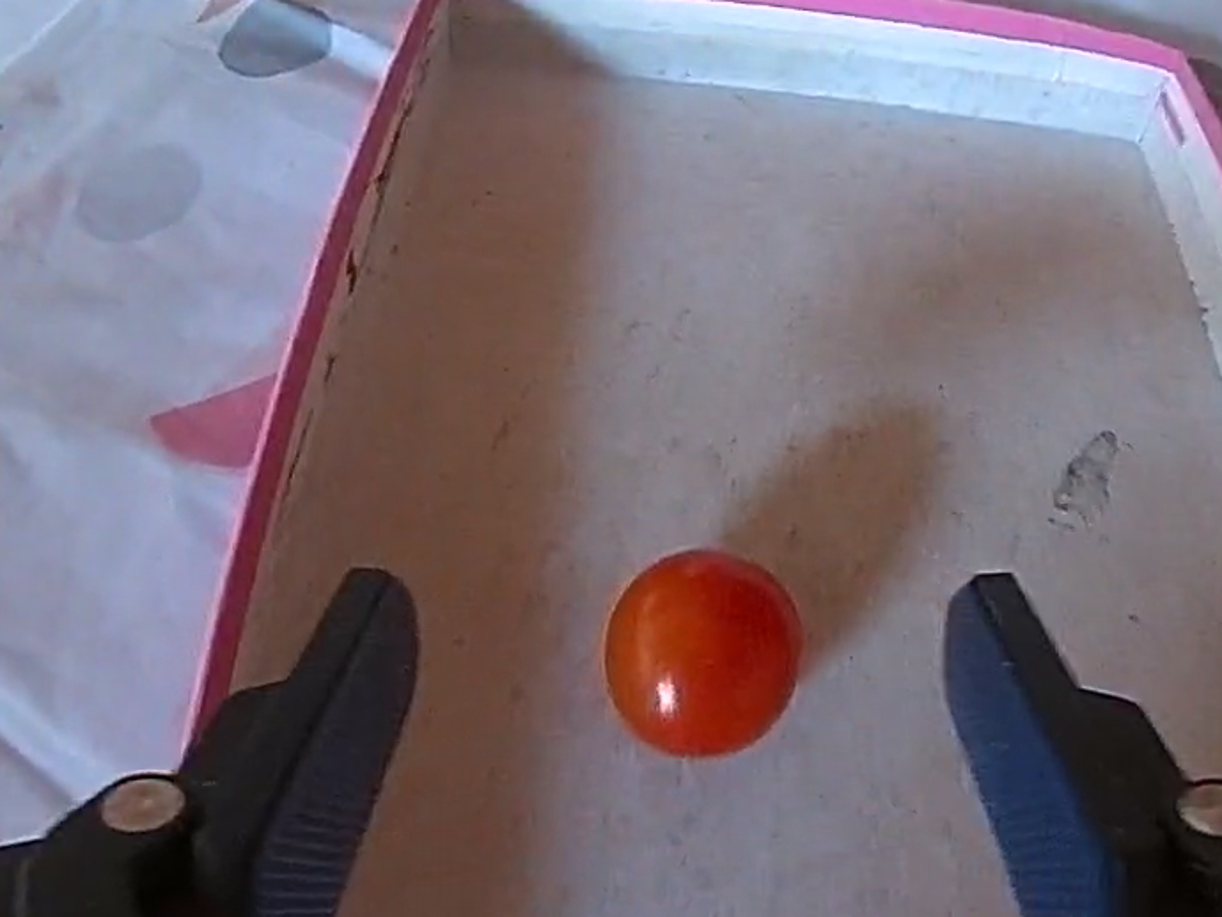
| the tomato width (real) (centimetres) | 3 |
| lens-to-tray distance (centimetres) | 22 |
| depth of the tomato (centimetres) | 15 |
